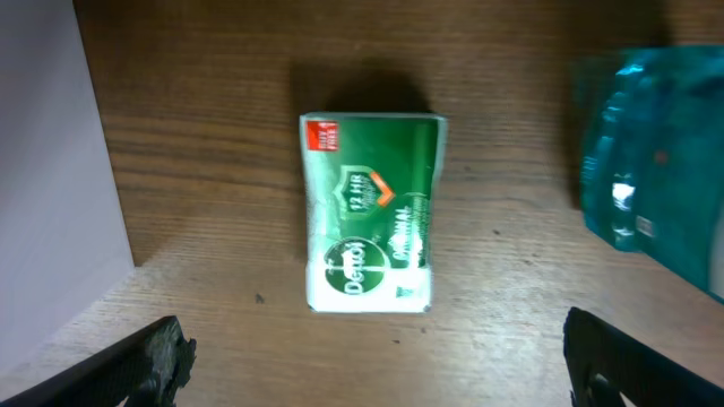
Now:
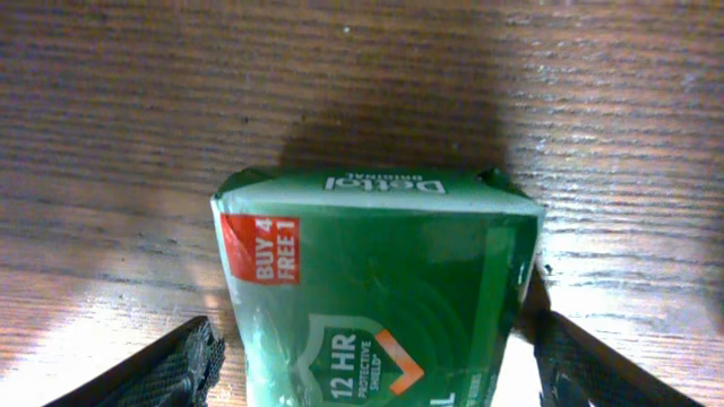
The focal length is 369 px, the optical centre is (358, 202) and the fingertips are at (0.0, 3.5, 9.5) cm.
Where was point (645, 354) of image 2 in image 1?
[531, 224]
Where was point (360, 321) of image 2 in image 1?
[363, 167]
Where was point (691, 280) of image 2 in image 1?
[550, 175]
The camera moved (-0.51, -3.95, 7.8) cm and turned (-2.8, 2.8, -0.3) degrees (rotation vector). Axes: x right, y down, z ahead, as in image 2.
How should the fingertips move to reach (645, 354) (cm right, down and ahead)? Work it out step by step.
Match in image 1: (531, 224)
Lens distortion: small
With the camera's turn undone = (531, 224) rotated by (2.8, -2.8, 0.3) degrees = (509, 207)
Parallax in y = 207 - 354 = -147 px
Pixels from centre = 207 - 202 = 5 px
Depth = (focal length * move down - pixels from centre * move ahead) / parallax = (369 * (-3.95) - 5 * 7.8) / (-147) = (-1457.55 - 39) / (-147) = -1496.55 / (-147) = 10.2 cm
Right of the camera = (x - centre x) * depth / focal length = (645 - 358) * 10.2 / 369 = 7.9 cm
Down from the camera = (y - centre y) * depth / focal length = (354 - 202) * 10.2 / 369 = 4.2 cm
Offset = (right, down, depth) - fingertips = (7.9, 4.2, 10.2) - (0.0, 3.5, 9.5) = (7.9, 0.7, 0.7) cm
Is that point where the fingertips would close? no
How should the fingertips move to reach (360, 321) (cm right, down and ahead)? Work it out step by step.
Match in image 1: (363, 167)
Lens distortion: small
With the camera's turn undone = (363, 167) rotated by (2.8, -2.8, 0.3) degrees = (345, 149)
Parallax in y = 149 - 321 = -172 px
Pixels from centre = 149 - 202 = -53 px
Depth = (focal length * move down - pixels from centre * move ahead) / parallax = (369 * (-3.95) - (-53) * 7.8) / (-172) = (-1457.55 - (-413.4)) / (-172) = -1044.15 / (-172) = 6.1 cm
Right of the camera = (x - centre x) * depth / focal length = (360 - 358) * 6.1 / 369 = 0.0 cm
Down from the camera = (y - centre y) * depth / focal length = (321 - 202) * 6.1 / 369 = 2.0 cm
Offset = (right, down, depth) - fingertips = (0.0, 2.0, 6.1) - (0.0, 3.5, 9.5) = (0.0, -1.5, -3.4) cm
Is that point where the fingertips would close? no
